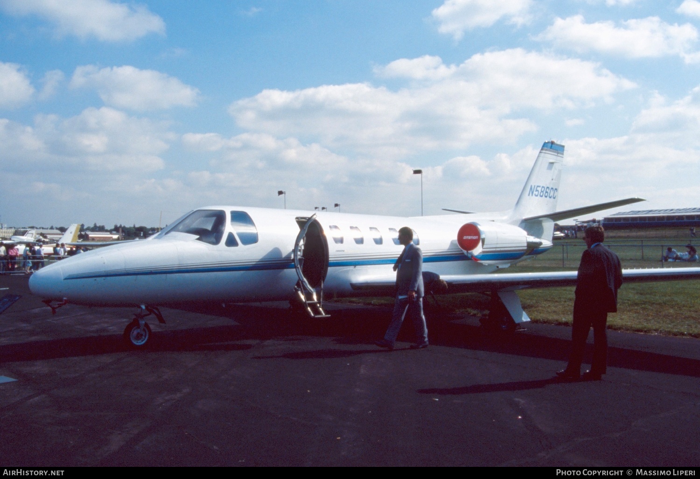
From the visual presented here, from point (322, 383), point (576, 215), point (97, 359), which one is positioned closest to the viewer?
point (322, 383)

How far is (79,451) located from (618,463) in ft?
13.6

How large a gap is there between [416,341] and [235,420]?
444cm

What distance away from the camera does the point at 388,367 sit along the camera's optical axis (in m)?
6.86

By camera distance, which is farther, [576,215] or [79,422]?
[576,215]

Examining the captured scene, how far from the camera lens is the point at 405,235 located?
8.36 meters

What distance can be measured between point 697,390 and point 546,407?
6.77 feet

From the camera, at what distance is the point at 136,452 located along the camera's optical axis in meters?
3.97

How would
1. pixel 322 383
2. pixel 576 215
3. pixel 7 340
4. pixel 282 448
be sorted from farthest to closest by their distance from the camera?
pixel 576 215 → pixel 7 340 → pixel 322 383 → pixel 282 448

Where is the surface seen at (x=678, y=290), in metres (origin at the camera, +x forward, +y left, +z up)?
(15.98, -10.44, -1.61)

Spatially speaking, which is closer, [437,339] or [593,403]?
[593,403]

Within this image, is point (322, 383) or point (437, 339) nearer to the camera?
point (322, 383)

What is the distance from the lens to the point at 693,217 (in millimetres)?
77812

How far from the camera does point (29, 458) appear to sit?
385cm

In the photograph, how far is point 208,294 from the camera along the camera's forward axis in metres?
8.32

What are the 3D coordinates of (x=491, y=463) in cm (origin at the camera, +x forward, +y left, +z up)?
(376, -106, -167)

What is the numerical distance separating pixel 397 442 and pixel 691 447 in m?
2.36

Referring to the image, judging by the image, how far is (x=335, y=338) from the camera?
30.0ft

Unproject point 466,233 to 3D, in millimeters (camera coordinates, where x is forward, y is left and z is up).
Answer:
(12422, -2885, 155)

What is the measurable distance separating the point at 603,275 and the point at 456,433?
303 cm

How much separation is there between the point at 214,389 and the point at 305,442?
200 centimetres

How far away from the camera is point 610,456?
12.7 feet

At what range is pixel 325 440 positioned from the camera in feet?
13.9
